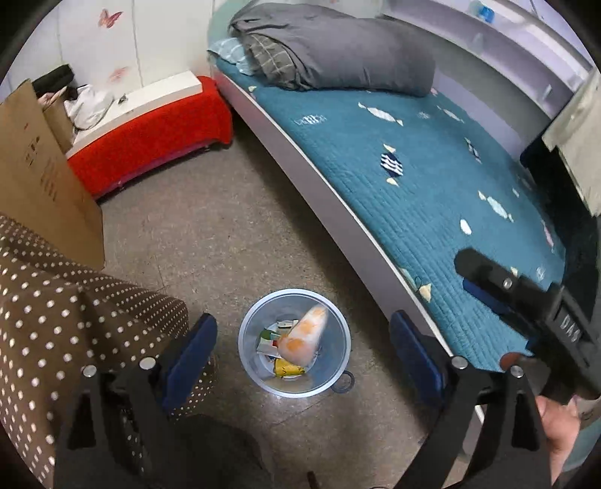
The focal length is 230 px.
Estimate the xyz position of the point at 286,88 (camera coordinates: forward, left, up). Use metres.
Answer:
(0.646, 0.055, 0.555)

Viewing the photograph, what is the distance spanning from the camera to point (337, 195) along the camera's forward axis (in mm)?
493

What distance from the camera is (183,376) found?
72 millimetres

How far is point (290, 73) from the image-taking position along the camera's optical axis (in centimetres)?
57.8

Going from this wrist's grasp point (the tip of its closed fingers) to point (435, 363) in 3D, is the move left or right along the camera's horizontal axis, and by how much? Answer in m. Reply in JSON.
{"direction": "right", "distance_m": 0.050}

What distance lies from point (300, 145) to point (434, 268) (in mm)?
429

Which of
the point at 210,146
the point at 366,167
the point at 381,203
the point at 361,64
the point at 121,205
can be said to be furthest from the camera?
the point at 210,146

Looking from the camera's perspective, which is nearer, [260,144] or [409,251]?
[409,251]

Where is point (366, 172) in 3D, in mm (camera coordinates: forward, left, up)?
(499, -148, 183)

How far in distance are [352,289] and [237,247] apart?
454 mm

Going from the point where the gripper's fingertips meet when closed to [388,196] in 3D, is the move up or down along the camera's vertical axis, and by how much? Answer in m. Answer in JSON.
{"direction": "up", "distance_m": 0.155}

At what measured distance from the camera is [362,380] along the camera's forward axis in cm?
68.1

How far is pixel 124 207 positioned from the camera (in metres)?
0.845

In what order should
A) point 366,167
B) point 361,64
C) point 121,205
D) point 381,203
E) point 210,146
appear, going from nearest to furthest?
point 381,203
point 366,167
point 361,64
point 121,205
point 210,146

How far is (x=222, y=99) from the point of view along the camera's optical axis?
835 mm

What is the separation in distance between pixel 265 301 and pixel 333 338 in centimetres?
20.4

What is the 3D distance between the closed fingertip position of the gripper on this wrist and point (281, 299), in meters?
0.419

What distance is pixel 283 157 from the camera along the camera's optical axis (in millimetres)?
649

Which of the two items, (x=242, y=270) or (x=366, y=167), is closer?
(x=366, y=167)

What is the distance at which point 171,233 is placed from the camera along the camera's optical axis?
2.708 ft

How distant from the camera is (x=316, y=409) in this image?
62.3cm

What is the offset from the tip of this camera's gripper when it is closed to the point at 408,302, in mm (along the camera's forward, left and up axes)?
(285, -211, -67)

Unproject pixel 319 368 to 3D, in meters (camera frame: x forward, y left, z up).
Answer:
(0.587, -0.047, -0.327)

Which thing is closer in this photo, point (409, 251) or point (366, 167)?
point (409, 251)

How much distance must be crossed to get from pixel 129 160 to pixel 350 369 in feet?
4.060

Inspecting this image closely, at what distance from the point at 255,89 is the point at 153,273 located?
77.0cm

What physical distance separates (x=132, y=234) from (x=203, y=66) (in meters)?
0.936
